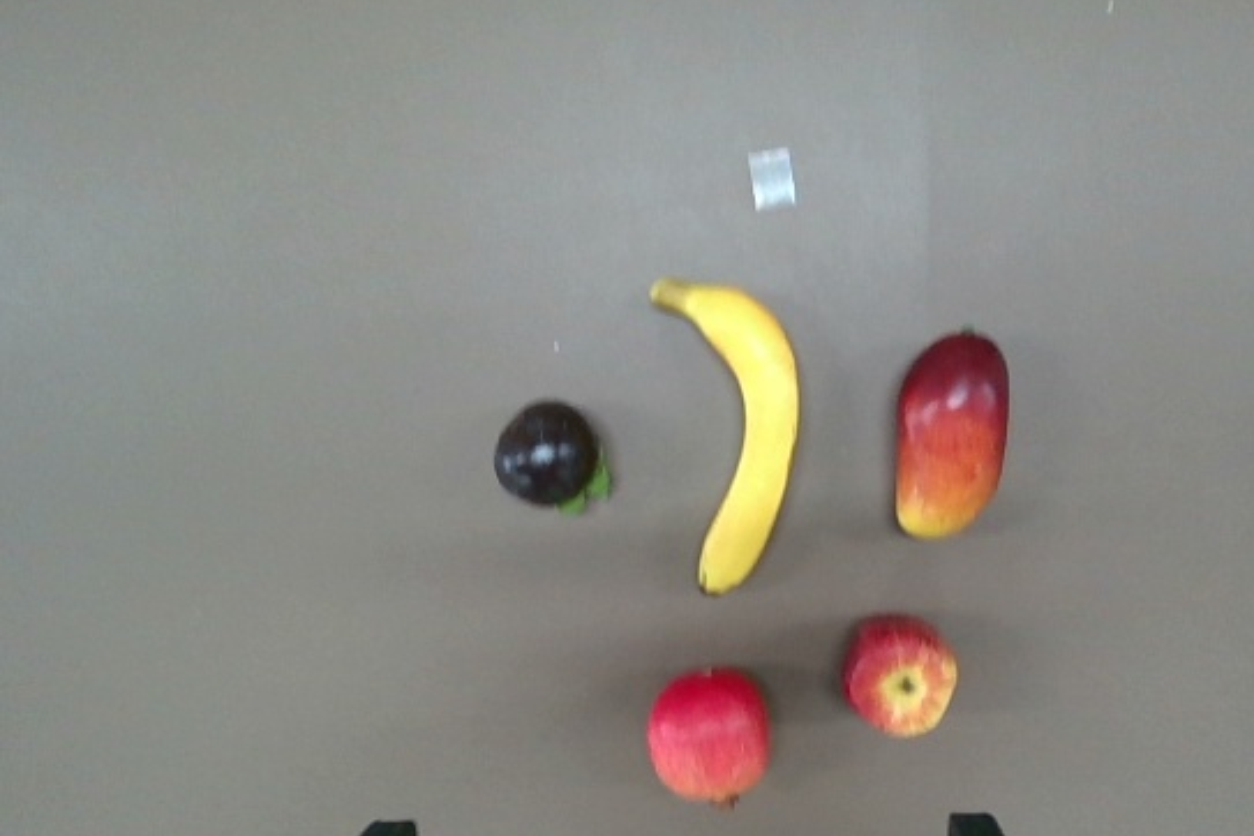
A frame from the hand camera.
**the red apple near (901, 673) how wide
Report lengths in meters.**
0.062 m

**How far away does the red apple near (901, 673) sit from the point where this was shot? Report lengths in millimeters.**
509 mm

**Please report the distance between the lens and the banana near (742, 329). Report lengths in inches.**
20.0 in

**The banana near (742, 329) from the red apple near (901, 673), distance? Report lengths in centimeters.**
21.6 cm

